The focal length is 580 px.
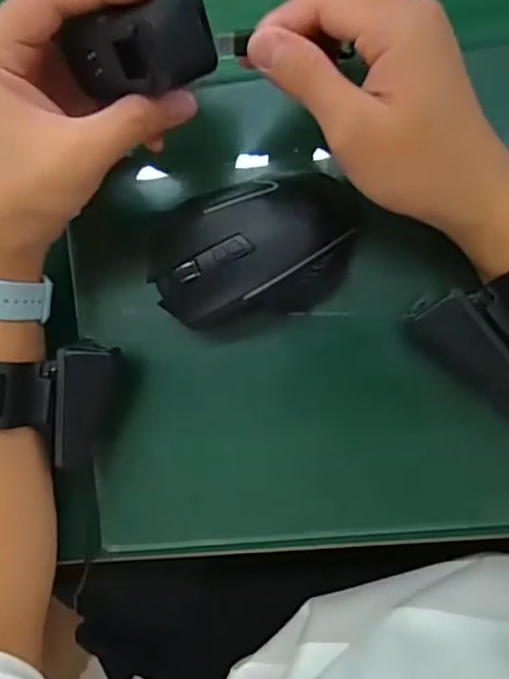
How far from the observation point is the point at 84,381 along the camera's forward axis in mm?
309

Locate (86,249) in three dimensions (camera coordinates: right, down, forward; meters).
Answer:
(-0.105, -0.056, 0.362)

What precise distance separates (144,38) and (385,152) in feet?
0.370

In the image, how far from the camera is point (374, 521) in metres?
0.387

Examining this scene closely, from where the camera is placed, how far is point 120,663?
0.480m

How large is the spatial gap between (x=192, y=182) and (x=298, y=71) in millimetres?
154

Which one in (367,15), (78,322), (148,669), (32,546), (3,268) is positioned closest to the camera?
(367,15)

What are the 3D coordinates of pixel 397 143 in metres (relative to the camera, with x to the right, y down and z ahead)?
(0.062, -0.085, 0.256)

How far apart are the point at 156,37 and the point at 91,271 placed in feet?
0.523

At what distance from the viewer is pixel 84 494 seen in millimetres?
350

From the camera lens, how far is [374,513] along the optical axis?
1.268ft

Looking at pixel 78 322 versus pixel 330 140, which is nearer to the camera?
pixel 330 140

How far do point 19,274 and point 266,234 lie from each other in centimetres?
13.2

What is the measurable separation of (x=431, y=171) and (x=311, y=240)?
7.5cm

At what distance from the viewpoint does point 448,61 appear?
247mm

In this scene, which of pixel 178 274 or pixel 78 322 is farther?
pixel 78 322

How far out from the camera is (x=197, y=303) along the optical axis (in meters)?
0.322

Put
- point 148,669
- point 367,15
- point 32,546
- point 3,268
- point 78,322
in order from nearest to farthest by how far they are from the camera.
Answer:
point 367,15 → point 3,268 → point 32,546 → point 78,322 → point 148,669

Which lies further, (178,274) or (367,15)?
(178,274)

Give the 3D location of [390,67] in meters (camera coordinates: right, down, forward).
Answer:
(0.057, -0.114, 0.249)

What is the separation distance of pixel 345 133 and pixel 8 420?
21.8 centimetres

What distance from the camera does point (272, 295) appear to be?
1.146 feet

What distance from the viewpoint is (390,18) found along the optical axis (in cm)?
24.5
